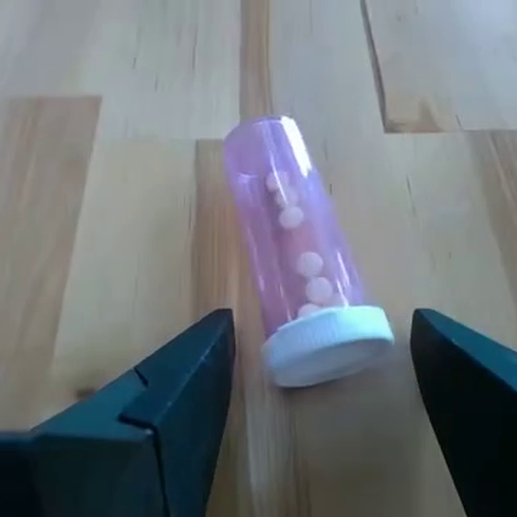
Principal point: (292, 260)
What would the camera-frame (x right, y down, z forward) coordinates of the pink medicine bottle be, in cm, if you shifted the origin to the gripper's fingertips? (-1.0, -3.0, 0.7)
